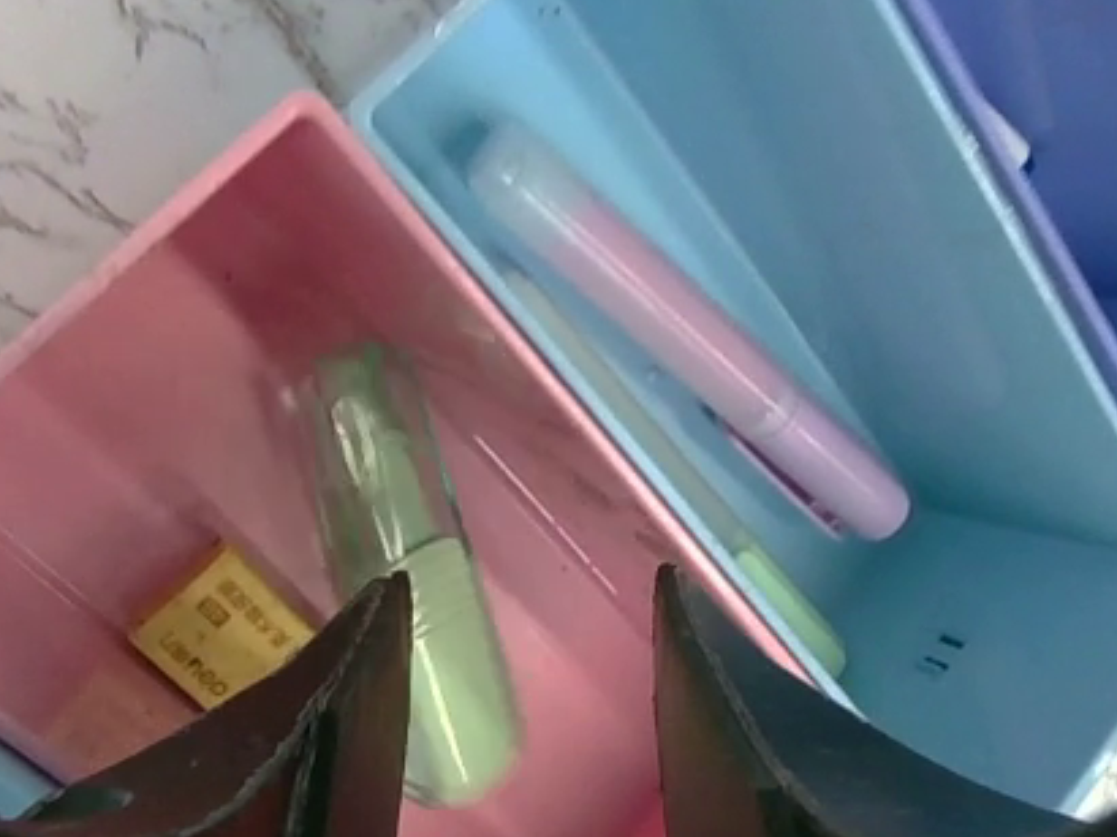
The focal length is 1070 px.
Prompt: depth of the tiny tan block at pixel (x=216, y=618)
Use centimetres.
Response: 17.8 centimetres

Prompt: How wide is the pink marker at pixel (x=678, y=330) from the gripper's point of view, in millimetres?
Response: 15 millimetres

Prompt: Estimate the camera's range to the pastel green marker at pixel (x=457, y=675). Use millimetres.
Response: 195 millimetres

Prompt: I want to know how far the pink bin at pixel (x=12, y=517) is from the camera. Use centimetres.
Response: 17.3 centimetres

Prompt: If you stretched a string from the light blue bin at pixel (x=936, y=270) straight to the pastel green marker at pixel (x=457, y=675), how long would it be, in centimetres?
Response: 11.1 centimetres

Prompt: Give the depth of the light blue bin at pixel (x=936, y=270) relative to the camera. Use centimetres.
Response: 18.5 centimetres

